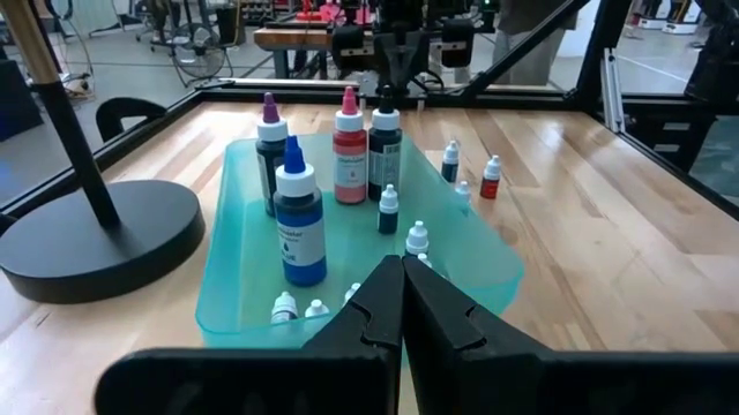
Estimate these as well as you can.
- How far back from the lens is pixel [66, 174]?
- Approx. 40.5 centimeters.
- What distance separates pixel [555, 280] from pixel [253, 306]?
- Approx. 24.3 centimeters.
- Which one is closer to the lens, pixel [555, 125] or pixel [710, 190], in this image?
- Pixel [710, 190].
